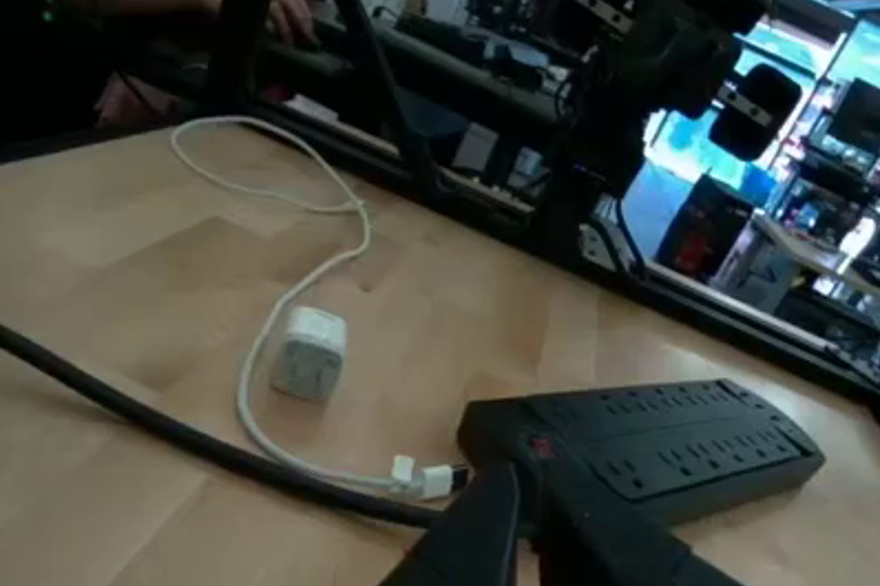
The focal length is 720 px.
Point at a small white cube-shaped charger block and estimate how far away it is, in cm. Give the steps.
Location: (306, 370)
Endpoints: (298, 397), (324, 312)
Size in the image = √((324 − 298)² + (397 − 312)²) = 89 px
Actual size ≈ 4.6 cm
Depth = focal length × actual size / size in the image = 720 × 4.6 / 89 = 37.2 cm
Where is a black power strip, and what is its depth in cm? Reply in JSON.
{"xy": [684, 445], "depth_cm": 42.2}
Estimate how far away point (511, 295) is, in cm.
59.5
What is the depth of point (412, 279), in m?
0.545
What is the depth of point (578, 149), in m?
0.670
